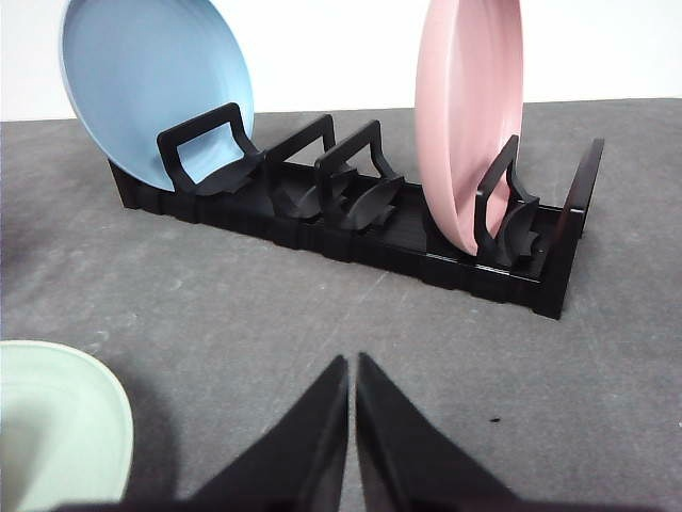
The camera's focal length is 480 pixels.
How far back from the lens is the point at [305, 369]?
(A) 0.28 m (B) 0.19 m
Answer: A
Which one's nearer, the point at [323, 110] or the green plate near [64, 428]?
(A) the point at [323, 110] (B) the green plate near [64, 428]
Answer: B
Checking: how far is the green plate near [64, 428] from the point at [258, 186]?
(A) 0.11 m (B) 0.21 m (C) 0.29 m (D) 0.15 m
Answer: C
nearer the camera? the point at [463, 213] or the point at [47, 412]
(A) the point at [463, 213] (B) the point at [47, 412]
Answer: B
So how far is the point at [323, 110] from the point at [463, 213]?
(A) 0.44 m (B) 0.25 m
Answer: A
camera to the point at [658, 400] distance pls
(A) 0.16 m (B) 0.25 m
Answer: B
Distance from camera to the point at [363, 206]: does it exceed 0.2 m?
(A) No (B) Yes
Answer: B
